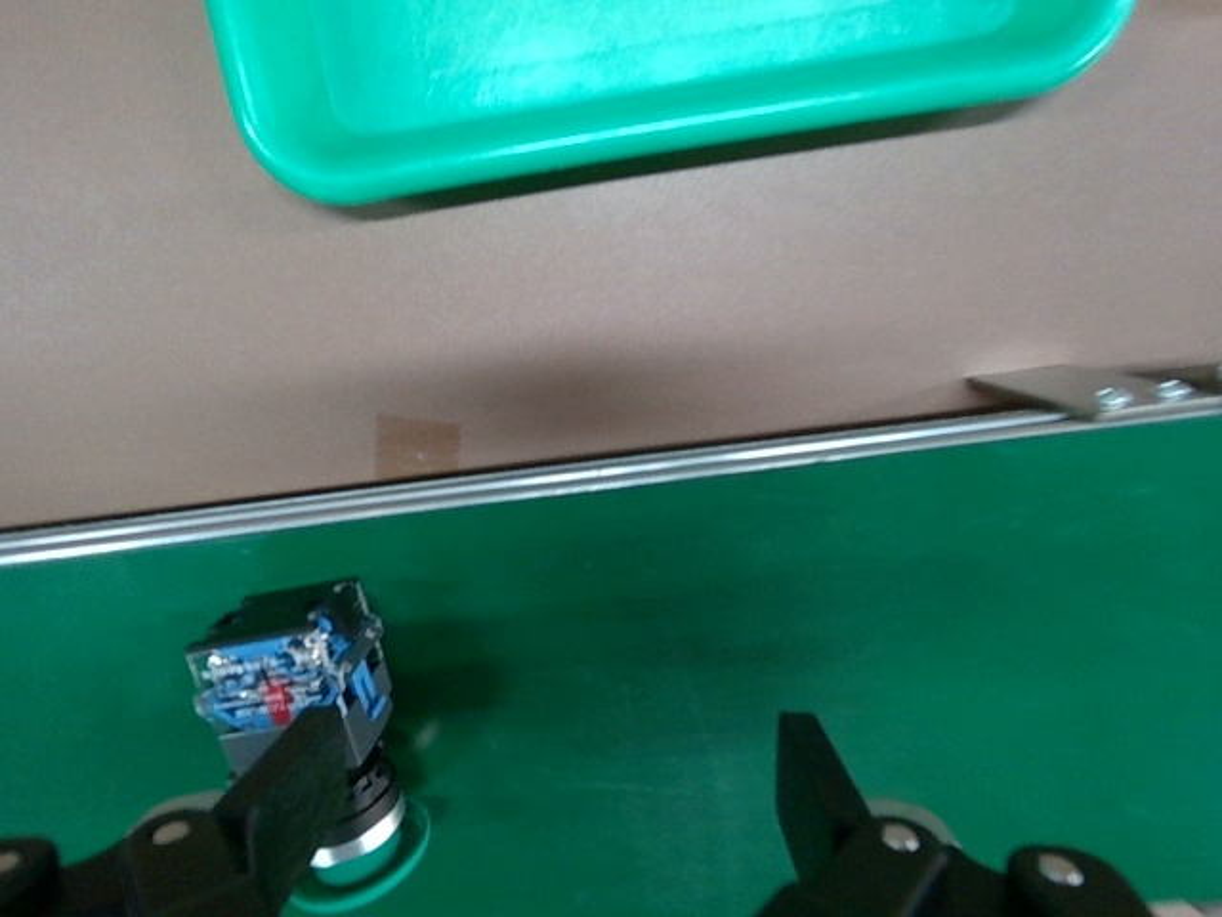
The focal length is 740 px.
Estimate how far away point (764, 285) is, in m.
0.242
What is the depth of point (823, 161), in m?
0.232
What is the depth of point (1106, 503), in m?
0.186
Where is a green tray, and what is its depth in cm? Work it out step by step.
Location: (371, 100)
Edge pixels: (231, 101), (999, 101)
Apparent size = 999 - 231 = 768 px
True size ≈ 21.8 cm
Depth = focal length * true size / apparent size = 740 * 21.8 / 768 = 21.0 cm
